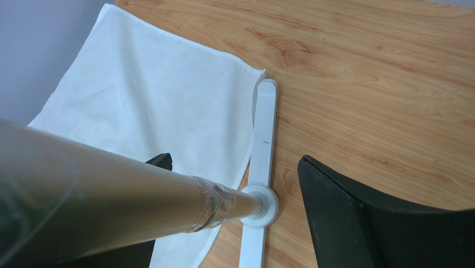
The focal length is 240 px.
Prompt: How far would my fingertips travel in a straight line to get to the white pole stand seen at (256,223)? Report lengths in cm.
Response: 19.9

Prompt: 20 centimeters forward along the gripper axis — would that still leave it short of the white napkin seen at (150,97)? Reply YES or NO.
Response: YES

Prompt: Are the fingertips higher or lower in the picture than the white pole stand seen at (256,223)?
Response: higher

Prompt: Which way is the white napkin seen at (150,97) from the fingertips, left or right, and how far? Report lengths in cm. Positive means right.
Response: -15.6

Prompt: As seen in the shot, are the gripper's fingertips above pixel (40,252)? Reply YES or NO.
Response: YES

